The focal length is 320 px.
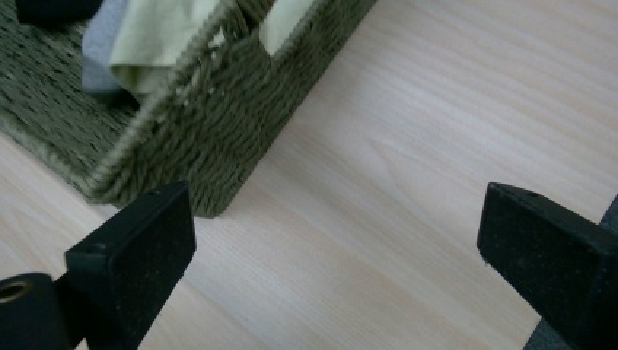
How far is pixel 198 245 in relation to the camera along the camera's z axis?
221mm

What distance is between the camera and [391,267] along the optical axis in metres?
0.202

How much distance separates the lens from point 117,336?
61 mm

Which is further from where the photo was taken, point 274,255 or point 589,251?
point 274,255

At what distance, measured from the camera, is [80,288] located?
0.189 ft

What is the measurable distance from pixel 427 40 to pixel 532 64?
0.230ft

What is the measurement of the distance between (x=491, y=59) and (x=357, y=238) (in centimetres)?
15.2

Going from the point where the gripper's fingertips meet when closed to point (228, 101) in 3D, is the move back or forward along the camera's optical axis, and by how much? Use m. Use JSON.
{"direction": "forward", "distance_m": 0.032}

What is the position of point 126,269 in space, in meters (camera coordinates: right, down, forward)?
(-0.035, 0.018, 0.061)

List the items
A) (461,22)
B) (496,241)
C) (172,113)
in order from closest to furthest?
(496,241), (172,113), (461,22)

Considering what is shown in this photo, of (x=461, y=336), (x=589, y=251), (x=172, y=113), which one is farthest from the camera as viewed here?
(x=461, y=336)

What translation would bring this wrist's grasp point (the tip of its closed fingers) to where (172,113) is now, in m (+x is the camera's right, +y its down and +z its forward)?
(-0.060, -0.030, 0.006)

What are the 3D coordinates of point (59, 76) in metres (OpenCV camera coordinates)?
(-0.201, -0.079, 0.254)

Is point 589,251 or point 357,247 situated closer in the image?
point 589,251

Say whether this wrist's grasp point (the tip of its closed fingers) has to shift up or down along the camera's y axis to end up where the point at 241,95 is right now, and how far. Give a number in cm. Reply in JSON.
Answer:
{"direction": "up", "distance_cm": 4.4}

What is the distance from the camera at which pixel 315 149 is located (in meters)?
0.221

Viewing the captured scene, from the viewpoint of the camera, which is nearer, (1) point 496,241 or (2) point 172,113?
(1) point 496,241

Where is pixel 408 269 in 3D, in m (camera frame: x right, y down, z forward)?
(0.064, 0.060, 0.200)

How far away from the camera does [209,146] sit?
6.12 inches

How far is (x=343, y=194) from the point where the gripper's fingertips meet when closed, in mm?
102

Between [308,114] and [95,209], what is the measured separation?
0.174 metres

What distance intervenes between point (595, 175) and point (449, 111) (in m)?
0.095

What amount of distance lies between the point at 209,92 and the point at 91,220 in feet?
0.577

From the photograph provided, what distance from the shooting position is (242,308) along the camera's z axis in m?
0.211

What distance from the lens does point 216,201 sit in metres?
0.203

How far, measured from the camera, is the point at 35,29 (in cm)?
26.3

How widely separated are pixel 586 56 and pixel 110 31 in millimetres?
319
